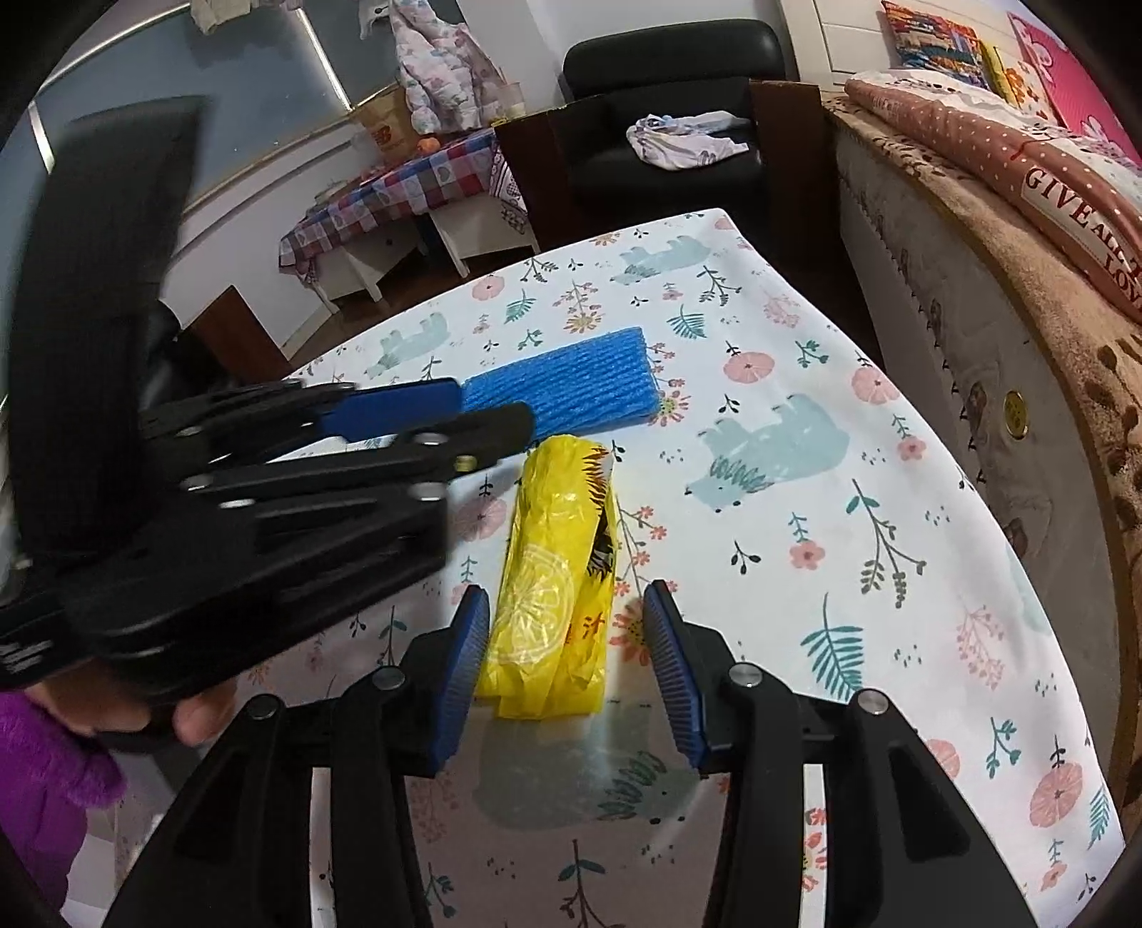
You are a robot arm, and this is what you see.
(1) what move in the camera's directions, left/right, up/down and forward/back, gets the blue sponge-like block at [597, 385] to where the yellow bag at [544, 665] is? Measure in mm. Count right and up and forward as positive.
Solution: -18, -88, -66
(2) in the photo, does the yellow bag at [544, 665] have to go down or up to get to the floral cloth at [803, 513]?
Solution: up
(3) In the robot's view, is the yellow bag at [544, 665] narrower than 60 millimetres? Reply YES or NO.
Solution: YES
(4) Which horizontal direction does the yellow bag at [544, 665] take toward the floral cloth at [803, 513] in this image, right or left?
Solution: right
